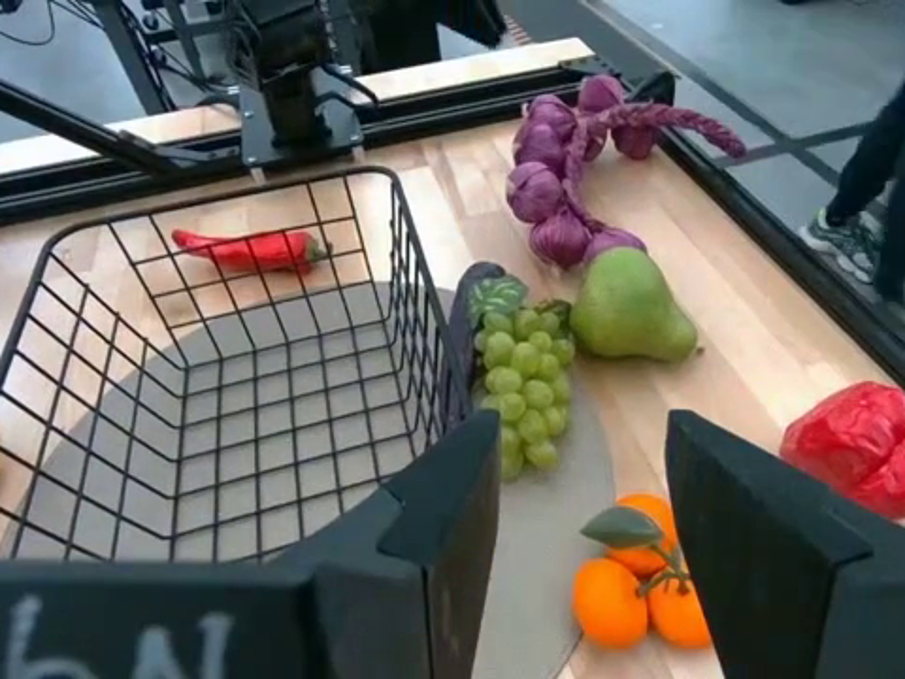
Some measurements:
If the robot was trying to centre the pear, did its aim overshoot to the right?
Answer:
no
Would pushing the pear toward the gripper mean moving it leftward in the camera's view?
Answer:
yes
